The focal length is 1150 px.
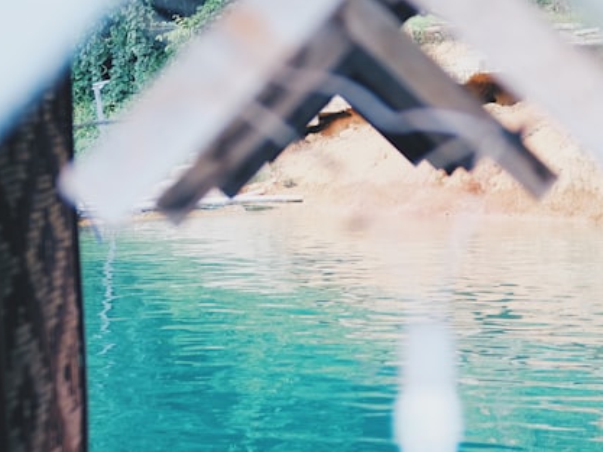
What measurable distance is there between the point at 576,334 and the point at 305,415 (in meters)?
3.94

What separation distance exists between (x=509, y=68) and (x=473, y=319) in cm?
1384

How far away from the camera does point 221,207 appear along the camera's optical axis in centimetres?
2888

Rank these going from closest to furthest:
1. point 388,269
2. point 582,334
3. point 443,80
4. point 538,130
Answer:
point 443,80 < point 582,334 < point 388,269 < point 538,130

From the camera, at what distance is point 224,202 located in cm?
2828

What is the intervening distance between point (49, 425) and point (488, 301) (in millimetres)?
13297

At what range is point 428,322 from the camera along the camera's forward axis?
15.6 meters

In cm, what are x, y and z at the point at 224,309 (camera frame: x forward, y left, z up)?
(1751, 115, -127)

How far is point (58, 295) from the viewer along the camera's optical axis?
157 inches

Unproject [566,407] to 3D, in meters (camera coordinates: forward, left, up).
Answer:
(11.51, -2.69, -1.85)

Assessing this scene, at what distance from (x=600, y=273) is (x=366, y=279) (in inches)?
151

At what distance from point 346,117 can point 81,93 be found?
6.34 m

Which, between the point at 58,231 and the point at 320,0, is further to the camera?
the point at 58,231

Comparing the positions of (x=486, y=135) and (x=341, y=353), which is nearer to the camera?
(x=486, y=135)

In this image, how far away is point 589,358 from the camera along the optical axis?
43.4ft

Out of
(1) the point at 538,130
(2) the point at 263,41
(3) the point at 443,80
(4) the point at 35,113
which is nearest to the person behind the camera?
(2) the point at 263,41

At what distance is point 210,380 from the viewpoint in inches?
545

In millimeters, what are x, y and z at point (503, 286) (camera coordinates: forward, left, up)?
(17755, -3157, -945)

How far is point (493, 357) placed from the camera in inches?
535

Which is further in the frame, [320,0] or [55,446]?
[55,446]

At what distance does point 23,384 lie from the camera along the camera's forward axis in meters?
3.51

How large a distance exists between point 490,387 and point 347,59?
10431mm

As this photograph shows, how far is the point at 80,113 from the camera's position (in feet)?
80.6
